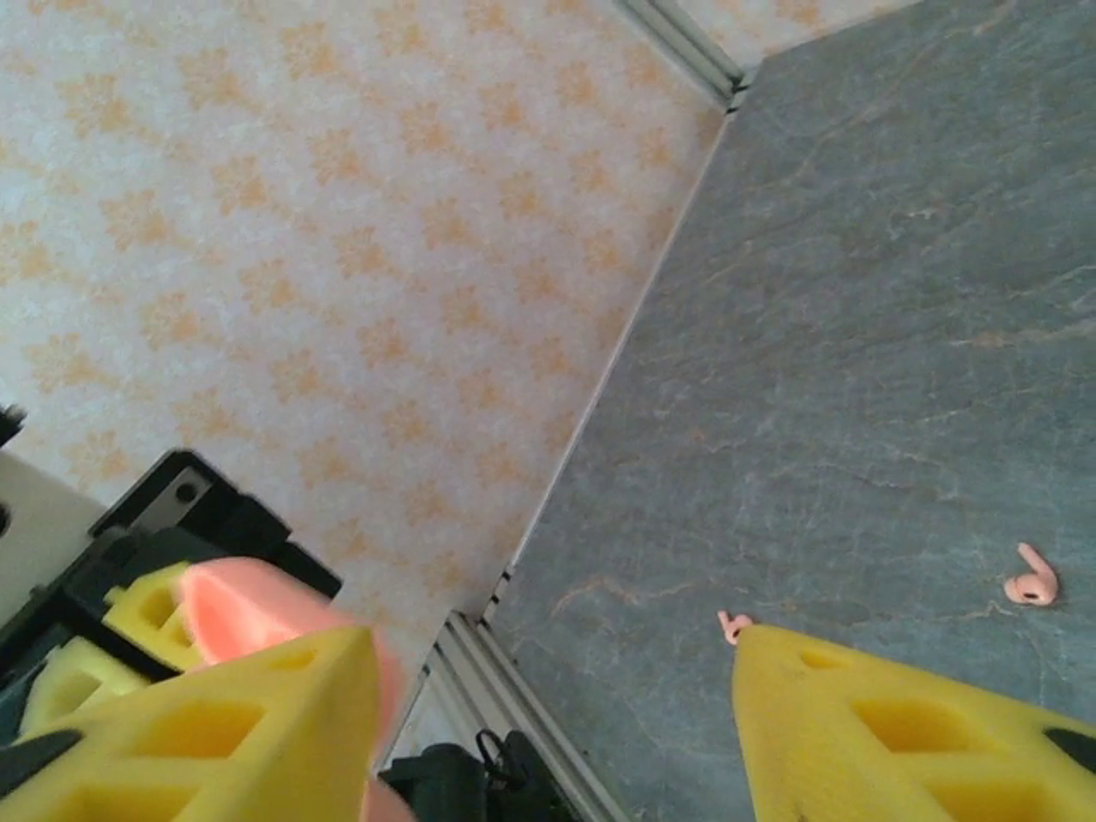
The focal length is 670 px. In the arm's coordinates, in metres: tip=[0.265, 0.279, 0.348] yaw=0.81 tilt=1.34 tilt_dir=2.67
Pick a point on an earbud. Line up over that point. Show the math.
Earbud: pixel (1033, 589)
Going straight down, the gripper lands: right of the image
Gap right in the image ≈ -0.015 m
Gap up in the image ≈ 0.117 m
Image right, in the arm's axes = (cos(yaw), sin(yaw)) = (cos(0.81), sin(0.81)) = (0.689, 0.724)
Image up, in the arm's axes = (-sin(yaw), cos(yaw)) = (-0.724, 0.689)
Move = gap right × image right + gap up × image up = -0.015 × (0.689, 0.724) + 0.117 × (-0.724, 0.689) = (-0.095, 0.070) m
New position = tip + move = (0.265, 0.279) + (-0.095, 0.070) = (0.170, 0.349) m
Distance to move = √((-0.095)² + 0.070²) = 0.118 m
Lined up already (within 0.02 m)? 0.118 ≥ 0.02, so no
